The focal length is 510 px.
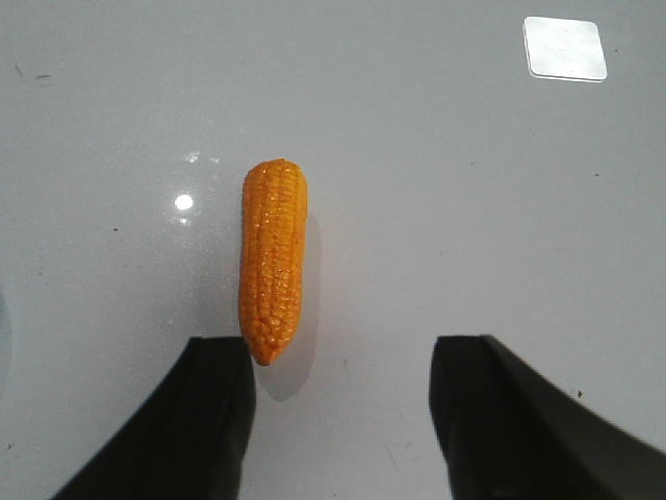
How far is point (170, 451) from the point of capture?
0.08 metres

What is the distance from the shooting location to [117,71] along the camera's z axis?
42.8 centimetres

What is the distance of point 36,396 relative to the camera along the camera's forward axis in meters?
0.31

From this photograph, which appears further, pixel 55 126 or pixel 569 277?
pixel 55 126

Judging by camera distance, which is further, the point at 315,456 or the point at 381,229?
the point at 381,229

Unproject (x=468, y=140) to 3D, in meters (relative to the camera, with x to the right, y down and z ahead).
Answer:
(0.114, -0.080, 0.419)

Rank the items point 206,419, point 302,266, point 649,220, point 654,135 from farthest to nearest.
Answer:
1. point 654,135
2. point 649,220
3. point 302,266
4. point 206,419

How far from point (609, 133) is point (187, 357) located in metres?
0.43

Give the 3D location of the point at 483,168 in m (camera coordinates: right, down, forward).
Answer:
(0.122, -0.055, 0.407)

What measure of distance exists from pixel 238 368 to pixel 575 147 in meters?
0.40

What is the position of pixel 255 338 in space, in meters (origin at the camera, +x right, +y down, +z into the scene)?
(-0.044, 0.060, 0.307)

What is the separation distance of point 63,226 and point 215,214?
104 mm

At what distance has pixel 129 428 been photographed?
0.08m

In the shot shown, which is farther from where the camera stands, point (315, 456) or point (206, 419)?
point (315, 456)

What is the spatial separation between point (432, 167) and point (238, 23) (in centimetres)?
21.9

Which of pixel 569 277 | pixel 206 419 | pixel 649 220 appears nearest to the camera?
pixel 206 419

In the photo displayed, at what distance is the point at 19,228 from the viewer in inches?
14.15

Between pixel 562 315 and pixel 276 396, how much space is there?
20.2cm

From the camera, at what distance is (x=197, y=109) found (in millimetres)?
416

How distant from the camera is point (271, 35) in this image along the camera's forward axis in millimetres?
457

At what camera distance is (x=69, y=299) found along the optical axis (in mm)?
339

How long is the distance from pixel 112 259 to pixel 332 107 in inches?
8.17

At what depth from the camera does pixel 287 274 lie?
31.7cm
